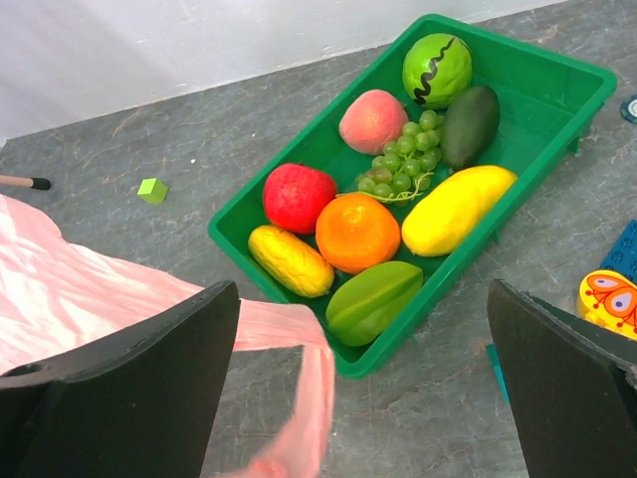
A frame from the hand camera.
Prompt: How far ahead, along the approach direction, is the green ball near 436,69 from the gripper fingers?
Response: 34.5 cm

Prompt: By how much, and which way, is the bumpy yellow fruit near 290,260 off to the side of the gripper?
Response: 7.3 cm left

Prompt: Would a 20 cm advance of the TCP along its approach vector fall short of the dark green oval fruit near 469,124? Write 1 for yes and 0 for no.
Response: 1

Prompt: What's the remaining forward stroke to the green starfruit near 373,300?
Response: 11.5 cm

Prompt: How far are the tips of the gripper jaws from the green tray near 546,70?
Response: 39.7 cm

Prompt: Estimate how much forward motion is left before the fingertips come level with the bumpy yellow fruit near 290,260.
Response: 17.0 cm

Prompt: If you want to line up with the blue brick near 634,249, is it a left or a right move?
Response: right

